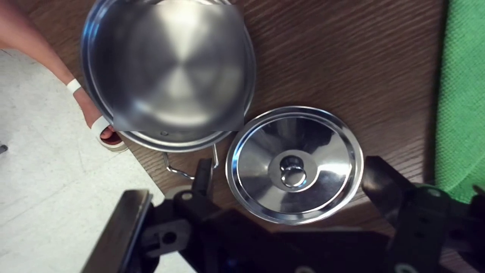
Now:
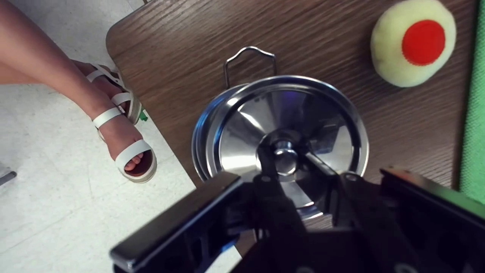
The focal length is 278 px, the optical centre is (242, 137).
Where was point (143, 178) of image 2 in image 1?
[121, 146]
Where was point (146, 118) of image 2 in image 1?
hidden
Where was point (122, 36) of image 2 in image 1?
out of view
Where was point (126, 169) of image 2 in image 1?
[102, 137]
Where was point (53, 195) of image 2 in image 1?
[45, 168]
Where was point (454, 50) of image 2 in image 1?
out of view
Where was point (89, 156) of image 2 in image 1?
[78, 128]
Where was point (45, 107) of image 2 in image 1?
[29, 78]
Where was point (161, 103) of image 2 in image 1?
[54, 23]
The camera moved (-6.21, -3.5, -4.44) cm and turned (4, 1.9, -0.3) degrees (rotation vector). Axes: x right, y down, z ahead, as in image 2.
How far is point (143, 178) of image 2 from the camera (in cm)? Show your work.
Match in image 1: (121, 146)
Lens distortion: small
Without the rotation = (121, 146) rotated by (-4, -1.9, 0.3) degrees = (109, 165)
Shift in x = 109 - 143 = -34 px
Pixels from centre = 109 - 242 = -133 px
Depth = (focal length * move right - pixels from centre * move ahead) / shift = (278 * (-6.21) - (-133) * (-4.44)) / (-34) = (-1726.38 - 590.52) / (-34) = -2316.9 / (-34) = 68.1 cm
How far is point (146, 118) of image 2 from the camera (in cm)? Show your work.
Match in image 1: hidden, so can't triangulate
Depth by eye ≈ 96.1 cm
